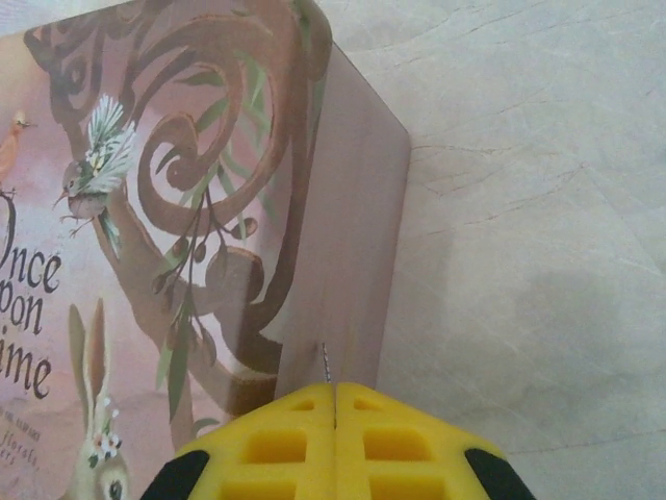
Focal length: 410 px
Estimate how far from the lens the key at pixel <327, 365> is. 11.4 cm
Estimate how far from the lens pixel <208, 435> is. 6.9 cm
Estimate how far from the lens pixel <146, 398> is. 9.7 cm
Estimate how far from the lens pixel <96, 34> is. 12.2 cm
